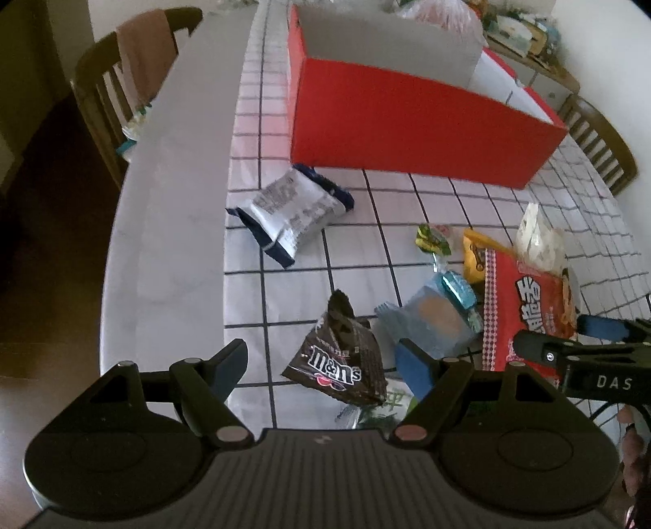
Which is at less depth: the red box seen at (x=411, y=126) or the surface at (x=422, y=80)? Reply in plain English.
When the red box seen at (x=411, y=126) and the surface at (x=422, y=80) are compared by distance to the camera, the closer is the surface at (x=422, y=80).
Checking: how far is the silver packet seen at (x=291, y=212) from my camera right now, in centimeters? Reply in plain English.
In this image, the depth of the silver packet seen at (x=291, y=212) is roughly 21.7 cm.
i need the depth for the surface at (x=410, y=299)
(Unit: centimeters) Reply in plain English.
The distance from the camera to the surface at (x=410, y=299) is 21.2 cm.
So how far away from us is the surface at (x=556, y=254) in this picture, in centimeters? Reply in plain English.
The surface at (x=556, y=254) lies at roughly 21.3 cm from the camera.
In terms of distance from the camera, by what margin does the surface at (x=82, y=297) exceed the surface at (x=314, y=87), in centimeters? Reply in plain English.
The extra depth of the surface at (x=82, y=297) over the surface at (x=314, y=87) is 75.8 cm.
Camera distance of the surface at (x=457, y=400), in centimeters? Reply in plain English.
The photo places the surface at (x=457, y=400) at a depth of 7.2 cm.
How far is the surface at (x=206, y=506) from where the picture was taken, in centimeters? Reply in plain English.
The surface at (x=206, y=506) appears at a camera distance of 3.7 cm.
